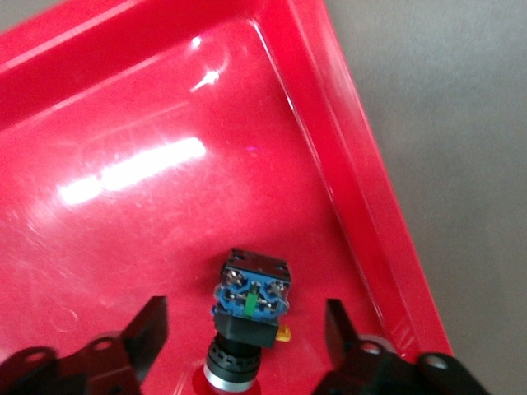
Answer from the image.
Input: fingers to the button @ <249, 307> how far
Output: The button @ <249, 307> is 0.7 inches away.
